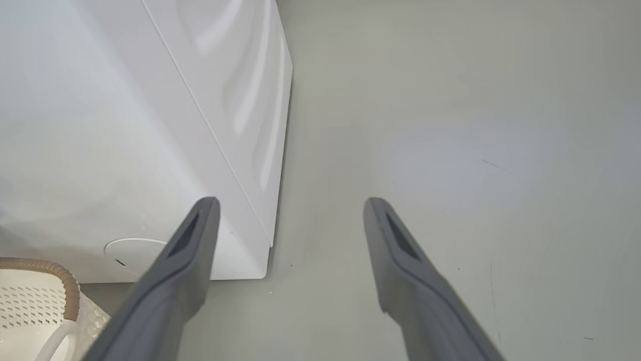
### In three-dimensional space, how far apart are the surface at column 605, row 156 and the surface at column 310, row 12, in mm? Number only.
603

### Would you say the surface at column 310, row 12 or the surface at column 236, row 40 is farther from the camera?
surface at column 310, row 12

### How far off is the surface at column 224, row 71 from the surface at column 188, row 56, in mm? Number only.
67

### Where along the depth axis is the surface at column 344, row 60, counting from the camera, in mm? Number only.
655

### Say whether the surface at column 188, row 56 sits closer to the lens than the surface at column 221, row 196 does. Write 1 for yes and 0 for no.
1

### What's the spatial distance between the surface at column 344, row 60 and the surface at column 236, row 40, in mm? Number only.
327

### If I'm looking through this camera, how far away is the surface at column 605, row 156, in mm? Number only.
444

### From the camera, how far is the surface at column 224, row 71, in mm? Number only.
327

